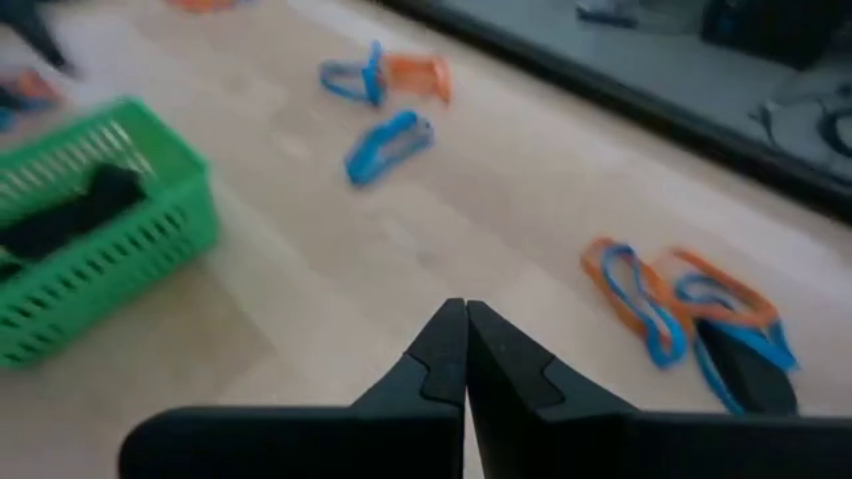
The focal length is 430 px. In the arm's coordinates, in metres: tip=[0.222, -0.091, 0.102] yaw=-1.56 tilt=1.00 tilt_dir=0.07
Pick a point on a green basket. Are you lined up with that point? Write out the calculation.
Green basket: at (60, 294)
Going straight down, the gripper lands at: (474, 429)
Offset right in the image ≈ -0.202 m
Offset up in the image ≈ 0.054 m
Image right, in the arm's axes = (cos(yaw), sin(yaw)) = (cos(-1.56), sin(-1.56)) = (0.011, -1.000)
Image up, in the arm's axes = (-sin(yaw), cos(yaw)) = (1.000, 0.011)
Move = offset right * image right + offset up * image up = -0.202 * (0.011, -1.000) + 0.054 * (1.000, 0.011) = (0.052, 0.203) m
Goal = tip + move = (0.222, -0.091) + (0.052, 0.203) = (0.274, 0.112) m
Length of the move = sqrt(0.052^2 + 0.203^2) = 0.210 m
Lined up (within 0.02 m)? 0.210 >= 0.02, so no
